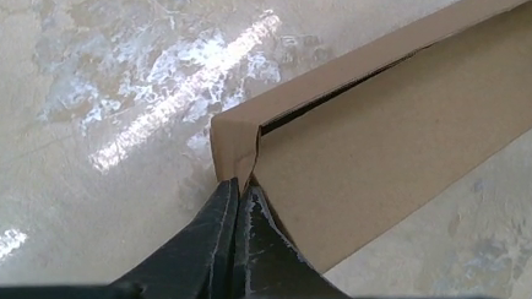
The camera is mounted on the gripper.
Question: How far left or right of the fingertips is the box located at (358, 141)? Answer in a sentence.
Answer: Taken left-right from the claw, the box located at (358, 141) is located 4 centimetres to the right.

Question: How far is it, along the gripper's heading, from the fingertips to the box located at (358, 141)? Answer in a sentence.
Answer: The approach depth from the fingertips to the box located at (358, 141) is about 3 centimetres.

